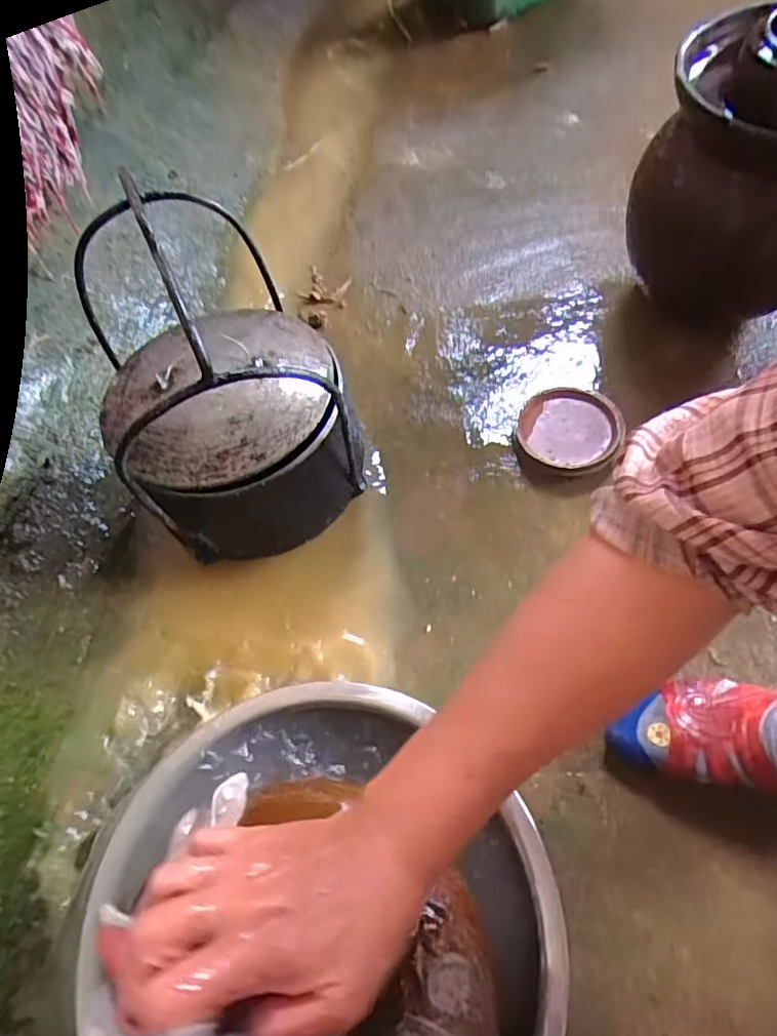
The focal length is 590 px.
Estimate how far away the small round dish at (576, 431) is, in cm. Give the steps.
Endpoints: (514, 431), (625, 431)
True size ≈ 13.1 cm
Size in the image = 625 - 514 = 111 px
Distance = focal length · true size / size in the image = 590 · 13.1 / 111 = 69.6 cm
